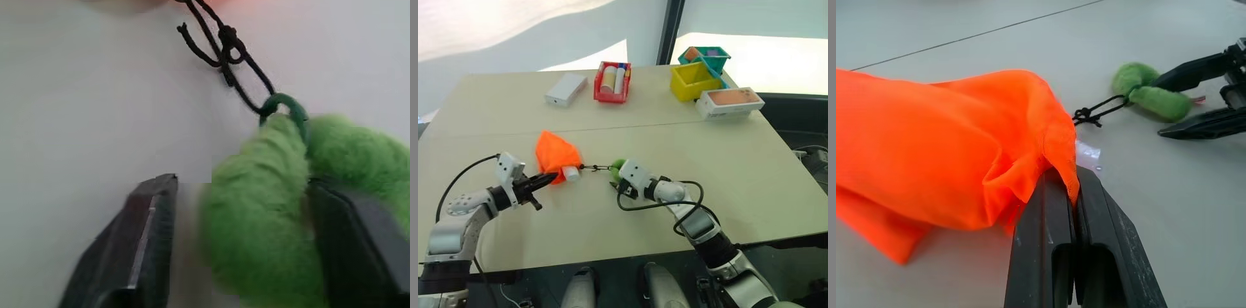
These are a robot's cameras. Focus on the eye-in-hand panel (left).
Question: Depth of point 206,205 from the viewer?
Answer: Somewhere near 9.2 cm.

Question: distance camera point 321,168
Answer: Its depth is about 10.3 cm.

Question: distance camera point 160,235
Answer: Depth: 7.4 cm.

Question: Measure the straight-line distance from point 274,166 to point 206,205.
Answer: Around 2.1 cm.

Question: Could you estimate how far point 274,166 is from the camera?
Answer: Point 274,166 sits about 9.3 cm away.

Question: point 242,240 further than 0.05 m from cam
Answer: yes

